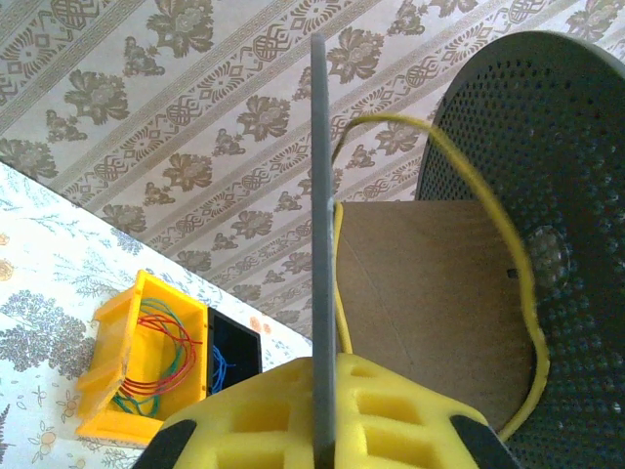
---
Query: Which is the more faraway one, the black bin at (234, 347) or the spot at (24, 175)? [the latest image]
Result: That would be the black bin at (234, 347).
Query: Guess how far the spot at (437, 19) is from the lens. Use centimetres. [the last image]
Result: It's 43.9cm away.
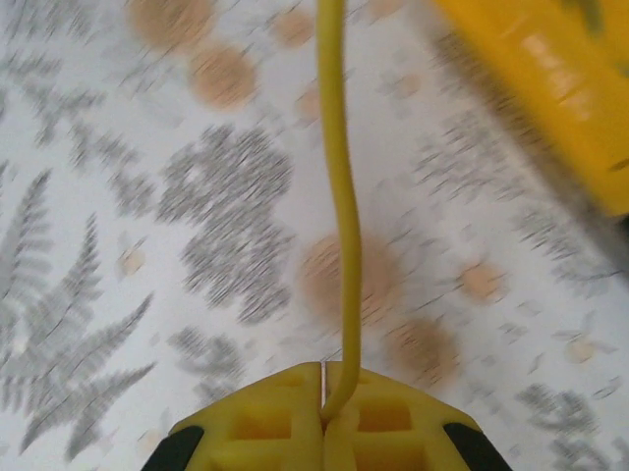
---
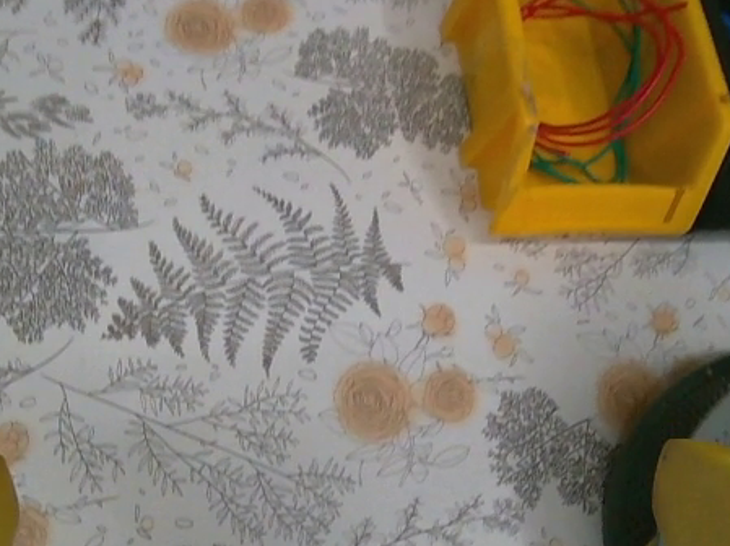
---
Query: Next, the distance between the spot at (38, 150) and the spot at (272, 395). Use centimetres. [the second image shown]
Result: About 16.3cm.
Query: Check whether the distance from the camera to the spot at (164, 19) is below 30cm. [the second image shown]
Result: Yes.
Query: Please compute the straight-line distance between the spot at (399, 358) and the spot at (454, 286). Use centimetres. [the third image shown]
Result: Best guess: 5.3cm.
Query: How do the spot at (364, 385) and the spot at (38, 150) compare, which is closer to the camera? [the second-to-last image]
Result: Pretty sure it's the spot at (364, 385).
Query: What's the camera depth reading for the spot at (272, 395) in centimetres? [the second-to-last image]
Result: I'd estimate 7.4cm.
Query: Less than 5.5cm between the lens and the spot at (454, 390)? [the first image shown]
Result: No.
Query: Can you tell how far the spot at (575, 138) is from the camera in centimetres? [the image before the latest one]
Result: Roughly 13.3cm.
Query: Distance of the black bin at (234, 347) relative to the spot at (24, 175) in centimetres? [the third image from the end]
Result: Close to 38.2cm.
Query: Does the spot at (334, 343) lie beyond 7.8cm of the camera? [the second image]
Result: Yes.
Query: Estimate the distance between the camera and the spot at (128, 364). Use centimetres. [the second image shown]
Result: 15.6cm, roughly.
